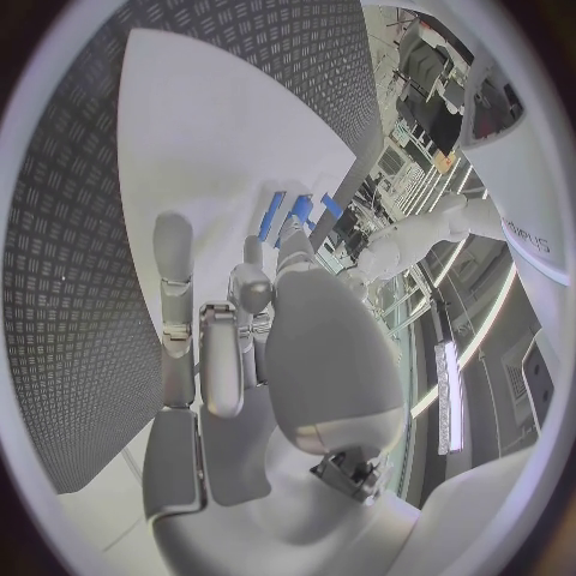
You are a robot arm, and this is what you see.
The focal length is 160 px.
In camera coordinates, the surface at (313, 126) has a depth of 0.123 m.
The 3D distance between the surface at (371, 261) and the surface at (202, 155) comes to 0.401 m.
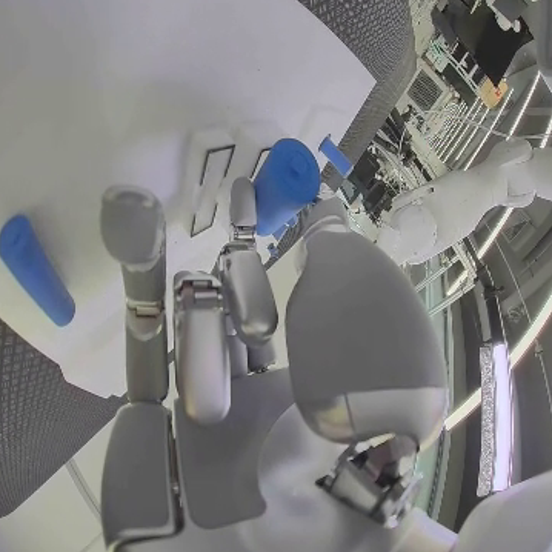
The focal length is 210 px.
In camera coordinates, the surface at (188, 89) has a depth of 0.065 m.
The 3D distance between the surface at (249, 80) and the surface at (188, 257) comes to 0.117 m.
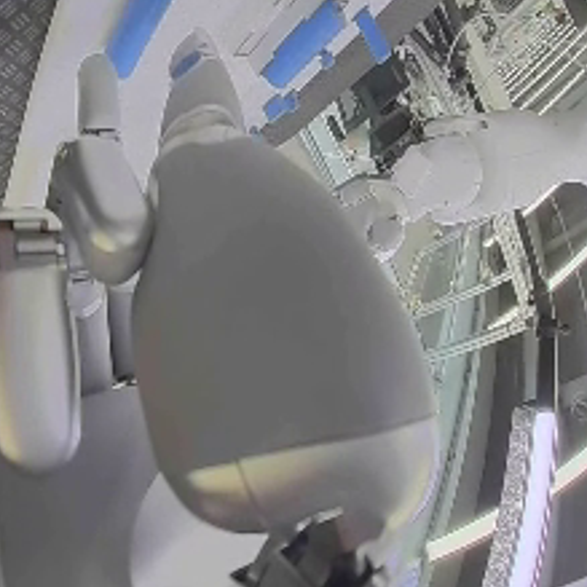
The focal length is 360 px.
In camera coordinates, the surface at (392, 178) has a depth of 0.480 m.
The 3D distance between the surface at (384, 97) and the surface at (392, 178) comes to 1.543 m.
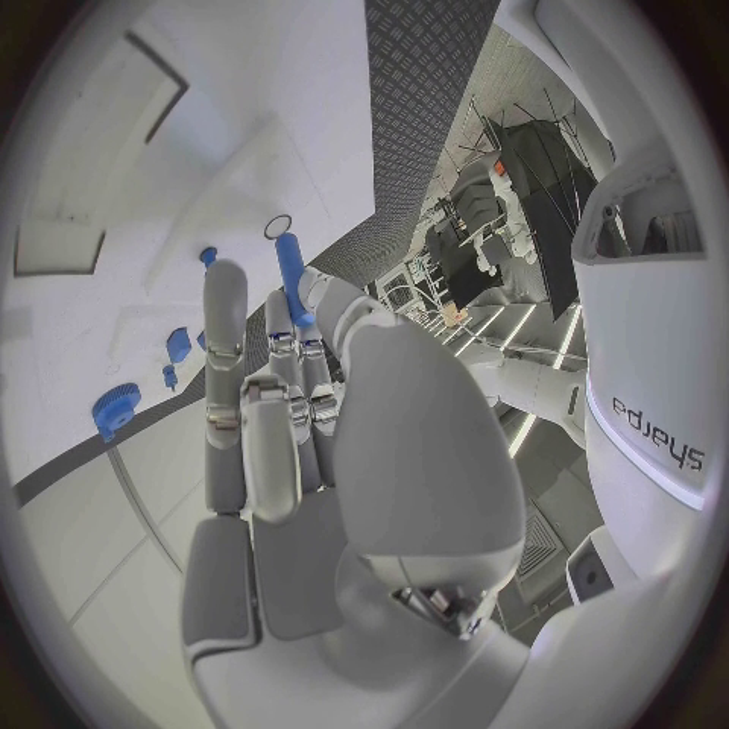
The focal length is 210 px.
In camera coordinates, the surface at (214, 243) has a depth of 0.097 m.
The 3D distance between the surface at (526, 307) and the surface at (277, 211) comes to 3.855 m.
